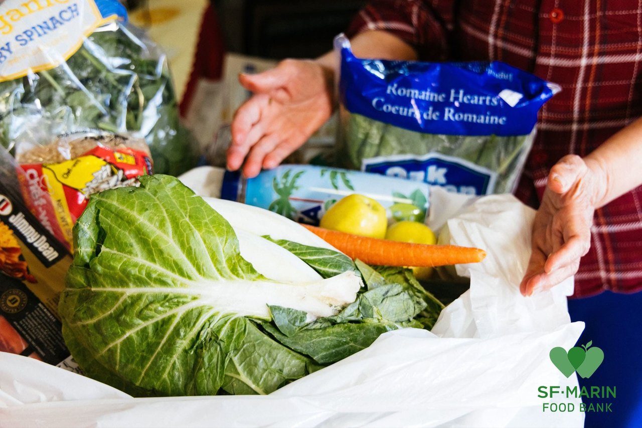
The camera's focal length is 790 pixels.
how far apart the yellow lemon near [357, 217] and the red and yellow food package near [77, 175] ~0.248m.
How far is the carrot near [396, 250] from the large green cabbage leaf near [205, 301]? ~0.188m.
Is the large green cabbage leaf near [205, 301] more remote from the camera than the yellow lemon near [357, 217]? Return a boolean. False
Which is farther away in this picture, the red and yellow food package near [77, 175] or the spot at [216, 328]? The red and yellow food package near [77, 175].
In this picture, how far from the camera is the carrot? ~0.689m.
Give the depth of the spot at [167, 325] relative to the camera. ~0.575m.
Given 2m, is the spot at [637, 238] nearer the camera than that? Return a boolean. True
